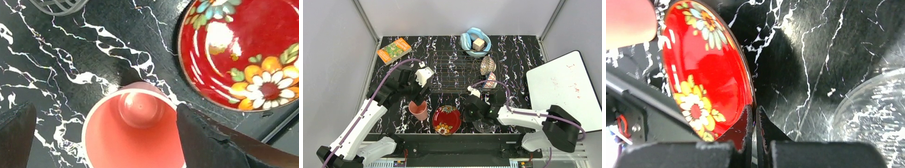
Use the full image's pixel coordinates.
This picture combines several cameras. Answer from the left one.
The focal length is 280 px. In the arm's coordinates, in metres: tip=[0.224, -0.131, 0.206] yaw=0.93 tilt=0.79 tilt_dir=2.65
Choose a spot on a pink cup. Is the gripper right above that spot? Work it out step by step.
Pink cup: at (131, 147)
Spot straight below the gripper: (121, 87)
Error right in the image ≈ 0.005 m
Error up in the image ≈ -0.074 m
Image right, in the arm's axes = (cos(yaw), sin(yaw)) = (cos(0.93), sin(0.93)) = (0.598, 0.802)
Image up, in the arm's axes = (-sin(yaw), cos(yaw)) = (-0.802, 0.598)
Move = error right × image right + error up × image up = 0.005 × (0.598, 0.802) + (-0.074) × (-0.802, 0.598) = (0.062, -0.040) m
New position = tip + move = (0.224, -0.131) + (0.062, -0.040) = (0.286, -0.171) m
Length of the move = √(0.062² + (-0.040)²) = 0.074 m
Lined up (within 0.02 m)? 0.074 ≥ 0.02, so no
